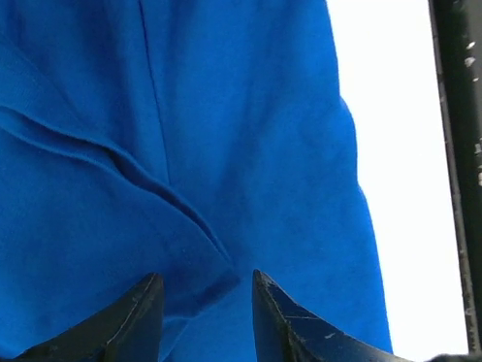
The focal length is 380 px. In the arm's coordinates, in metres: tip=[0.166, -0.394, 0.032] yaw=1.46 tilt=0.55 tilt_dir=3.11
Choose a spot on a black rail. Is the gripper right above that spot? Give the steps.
Black rail: pixel (470, 146)
Where the gripper would land: (206, 280)
Error right in the picture ≈ 0.103 m
Error up in the picture ≈ 0.051 m
Picture right, in the arm's axes = (cos(yaw), sin(yaw)) = (cos(1.46), sin(1.46)) = (0.111, 0.994)
Picture up, in the arm's axes = (-sin(yaw), cos(yaw)) = (-0.994, 0.111)
Move = error right · picture right + error up · picture up = 0.103 · (0.111, 0.994) + 0.051 · (-0.994, 0.111) = (-0.039, 0.108) m
New position = tip + move = (0.166, -0.394) + (-0.039, 0.108) = (0.127, -0.286) m
Length of the move = √((-0.039)² + 0.108²) = 0.115 m
Lined up (within 0.02 m)? 0.115 ≥ 0.02, so no
